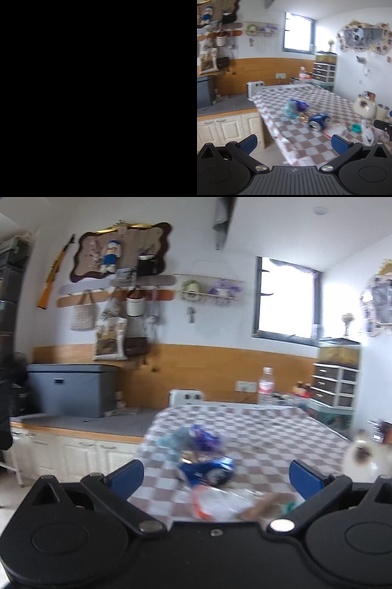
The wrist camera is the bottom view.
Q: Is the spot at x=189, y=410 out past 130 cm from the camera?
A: nope
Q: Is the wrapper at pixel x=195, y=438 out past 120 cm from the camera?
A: nope
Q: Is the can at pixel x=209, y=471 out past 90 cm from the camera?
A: nope
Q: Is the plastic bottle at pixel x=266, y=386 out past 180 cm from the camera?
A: nope
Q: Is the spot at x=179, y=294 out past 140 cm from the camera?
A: yep
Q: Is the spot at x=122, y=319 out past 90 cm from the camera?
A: yep
